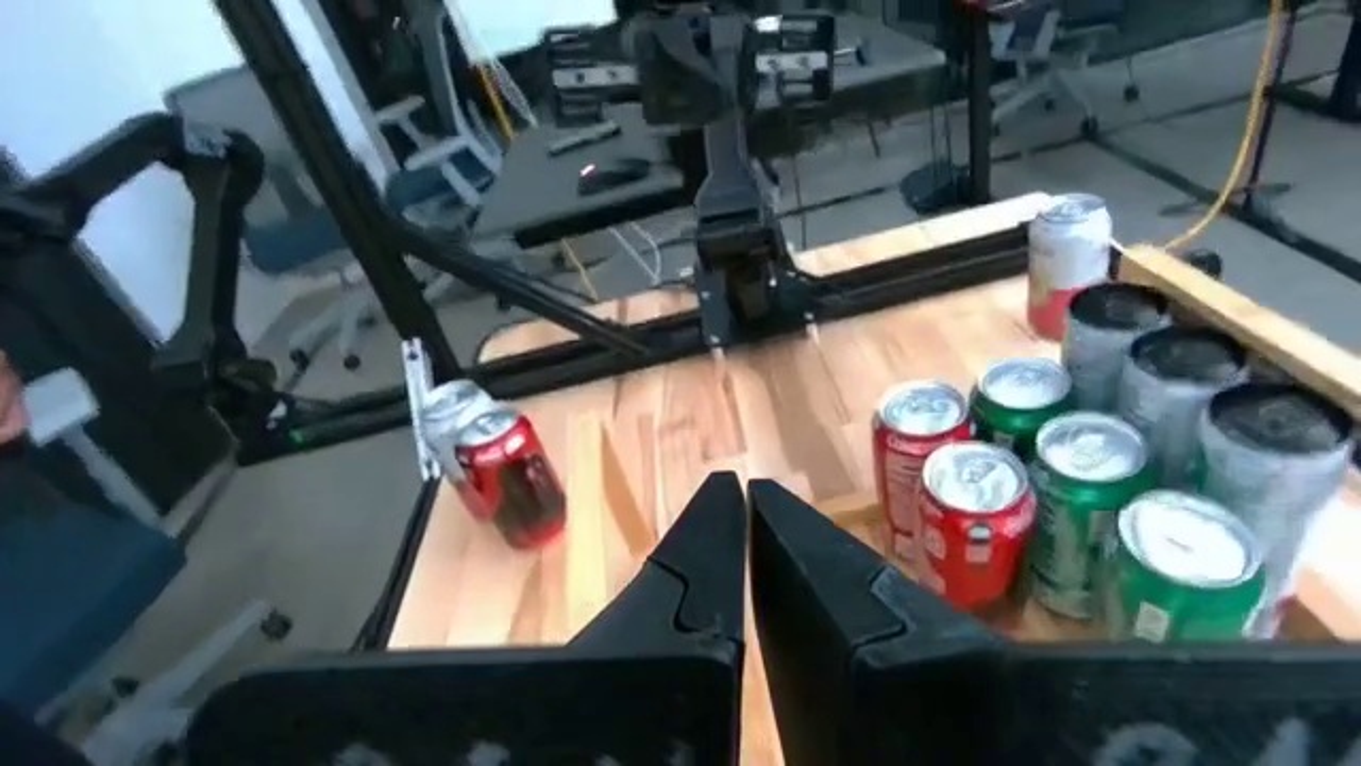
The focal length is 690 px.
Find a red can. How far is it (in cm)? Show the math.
Location: (513, 496)
Endpoints: (478, 417), (536, 546)
Size in the image = √((536 − 478)² + (546 − 417)²) = 141 px
Physical size ≈ 12.3 cm
Depth = focal length × physical size ÷ size in the image = 690 × 12.3 ÷ 141 = 60.2 cm
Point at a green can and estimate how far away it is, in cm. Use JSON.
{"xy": [1183, 575], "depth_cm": 30.6}
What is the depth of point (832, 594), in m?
0.067
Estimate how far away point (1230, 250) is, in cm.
207.4
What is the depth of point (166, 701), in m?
1.471
